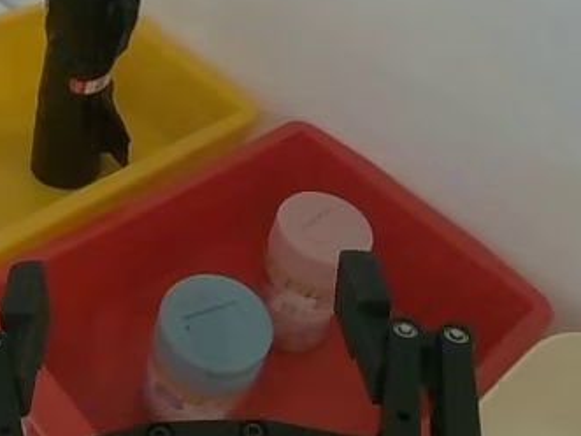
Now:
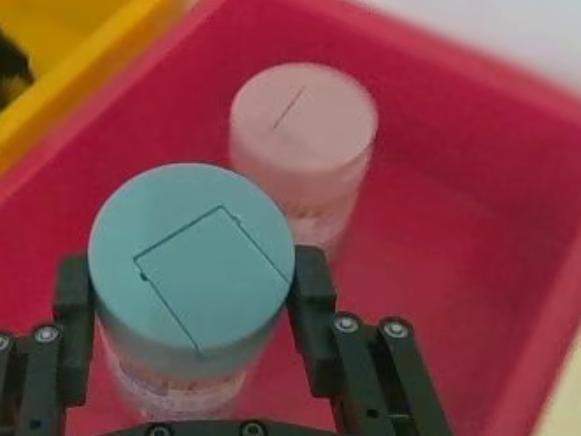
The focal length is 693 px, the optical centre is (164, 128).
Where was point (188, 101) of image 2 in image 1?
[239, 202]
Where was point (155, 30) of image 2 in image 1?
[227, 146]
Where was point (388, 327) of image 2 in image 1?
on the gripper
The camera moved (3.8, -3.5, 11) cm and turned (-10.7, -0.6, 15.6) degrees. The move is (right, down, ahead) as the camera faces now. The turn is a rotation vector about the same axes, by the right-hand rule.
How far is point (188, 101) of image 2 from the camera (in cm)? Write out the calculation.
Match in image 1: (239, 202)
Lens distortion: small
With the camera's turn undone = (239, 202) rotated by (10.7, 0.6, -15.6) degrees = (246, 50)
Parallax in x = 246 − 188 = 58 px
Pixels from centre = 246 − 164 = 82 px
Depth = (focal length × move right − pixels from centre × move ahead) / parallax = (693 × 3.8 − 82 × 11) / 58 = (2633.4 − 902) / 58 = 1731.4 / 58 = 29.9 cm
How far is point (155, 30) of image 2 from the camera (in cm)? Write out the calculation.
Match in image 1: (227, 146)
Lens distortion: small
With the camera's turn undone = (227, 146) rotated by (10.7, 0.6, -15.6) degrees = (220, -2)
Parallax in x = 220 − 155 = 65 px
Pixels from centre = 220 − 164 = 56 px
Depth = (focal length × move right − pixels from centre × move ahead) / parallax = (693 × 3.8 − 56 × 11) / 65 = (2633.4 − 616) / 65 = 2017.4 / 65 = 31.0 cm
